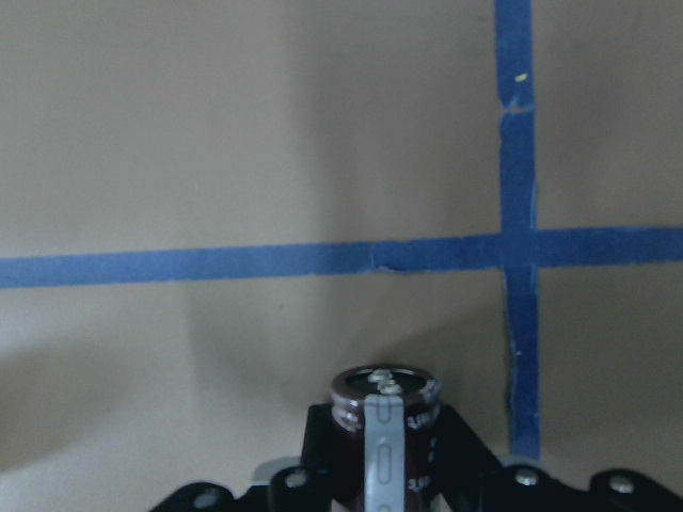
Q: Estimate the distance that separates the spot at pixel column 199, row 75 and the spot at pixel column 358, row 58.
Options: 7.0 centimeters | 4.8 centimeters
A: 4.8 centimeters
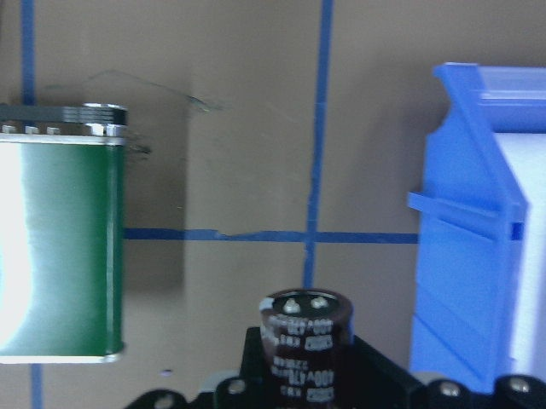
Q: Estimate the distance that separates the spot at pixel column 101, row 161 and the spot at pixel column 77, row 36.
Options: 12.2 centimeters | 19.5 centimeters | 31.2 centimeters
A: 12.2 centimeters
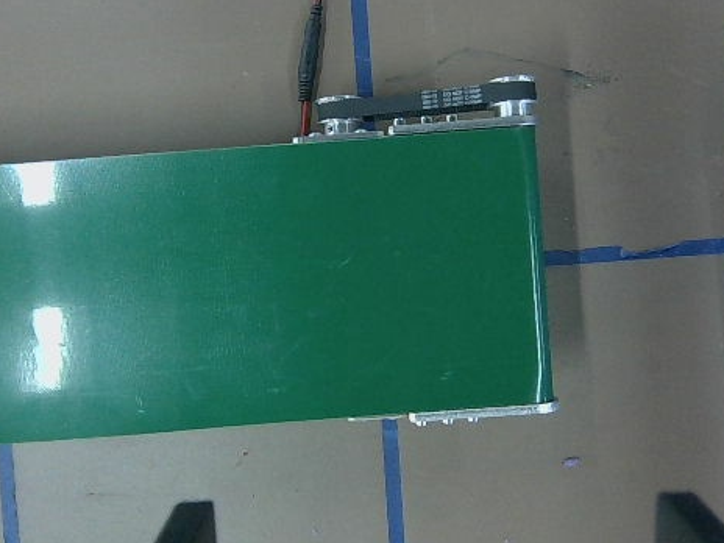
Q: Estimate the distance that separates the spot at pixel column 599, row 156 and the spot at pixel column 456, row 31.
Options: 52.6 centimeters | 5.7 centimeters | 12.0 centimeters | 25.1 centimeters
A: 12.0 centimeters
